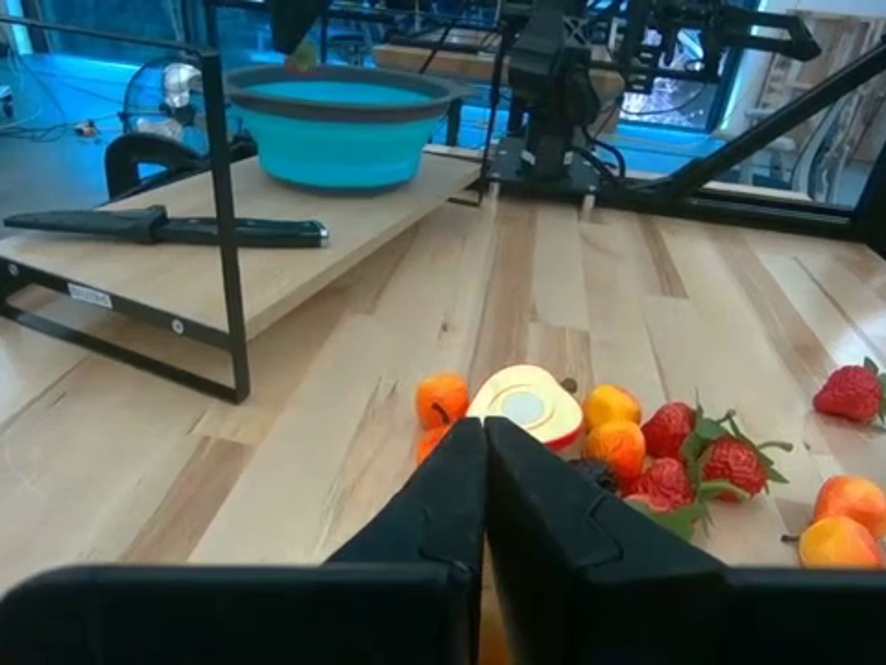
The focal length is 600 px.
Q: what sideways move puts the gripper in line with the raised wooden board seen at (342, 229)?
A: Should be 8.2 cm left.
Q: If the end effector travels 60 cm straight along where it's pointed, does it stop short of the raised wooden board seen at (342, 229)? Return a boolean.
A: false
